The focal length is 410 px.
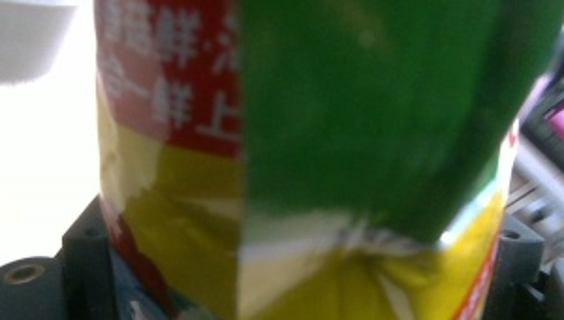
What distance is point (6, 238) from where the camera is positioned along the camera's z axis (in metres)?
0.17

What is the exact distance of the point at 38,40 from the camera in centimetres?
13.4

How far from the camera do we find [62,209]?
0.637ft

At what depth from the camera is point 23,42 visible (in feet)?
0.43

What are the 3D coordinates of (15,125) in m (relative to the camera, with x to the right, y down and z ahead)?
(-0.144, -0.019, 0.208)

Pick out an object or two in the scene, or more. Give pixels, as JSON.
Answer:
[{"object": "pouch", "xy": [294, 151]}]

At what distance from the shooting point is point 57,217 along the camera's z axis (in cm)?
18.9

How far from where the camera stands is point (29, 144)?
20.6 cm

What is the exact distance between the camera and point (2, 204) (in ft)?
0.57

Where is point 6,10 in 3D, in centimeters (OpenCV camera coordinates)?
(-8.4, -4.6, 11.7)

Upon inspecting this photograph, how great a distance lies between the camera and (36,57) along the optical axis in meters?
0.14
